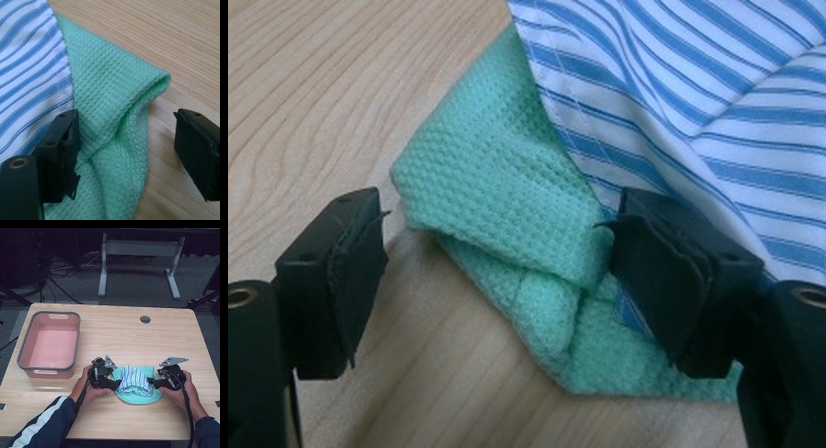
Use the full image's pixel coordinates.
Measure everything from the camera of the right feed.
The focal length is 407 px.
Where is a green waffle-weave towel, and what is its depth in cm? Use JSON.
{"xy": [496, 197], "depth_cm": 8.7}
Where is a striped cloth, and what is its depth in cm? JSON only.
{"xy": [718, 103], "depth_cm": 11.0}
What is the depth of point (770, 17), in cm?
11.9
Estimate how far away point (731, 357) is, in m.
0.069
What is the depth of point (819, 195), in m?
0.094
